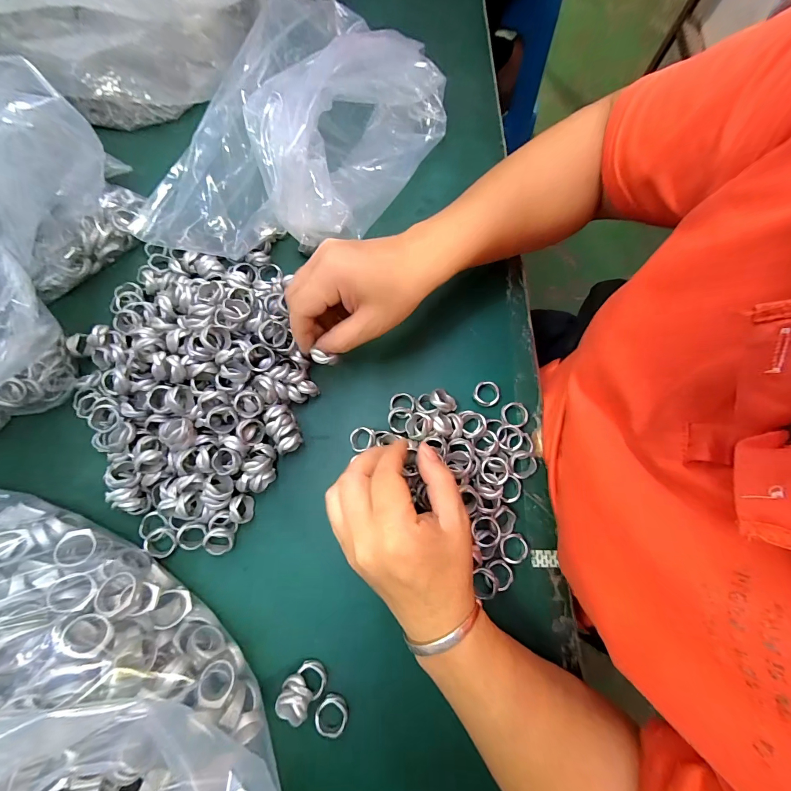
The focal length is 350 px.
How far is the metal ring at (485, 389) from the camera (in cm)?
31.2
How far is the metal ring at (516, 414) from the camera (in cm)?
30.4
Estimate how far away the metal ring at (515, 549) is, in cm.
27.7
